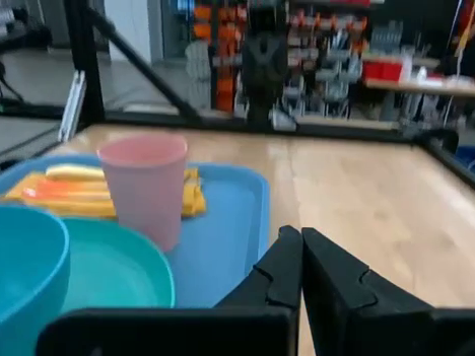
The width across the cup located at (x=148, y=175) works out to 6.7 cm.
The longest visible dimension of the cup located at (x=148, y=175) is 10.6 cm.
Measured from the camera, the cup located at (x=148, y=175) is 30.0 cm away.
